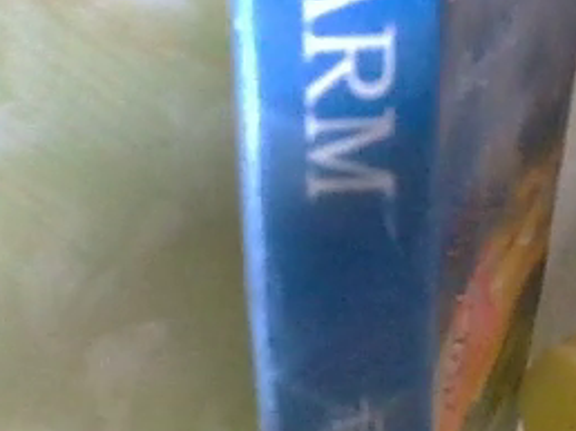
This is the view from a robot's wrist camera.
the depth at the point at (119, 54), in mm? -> 129
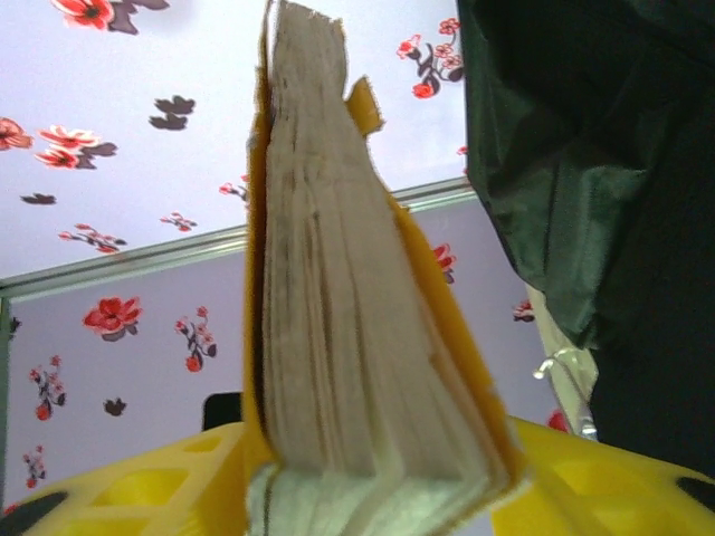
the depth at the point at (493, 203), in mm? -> 343
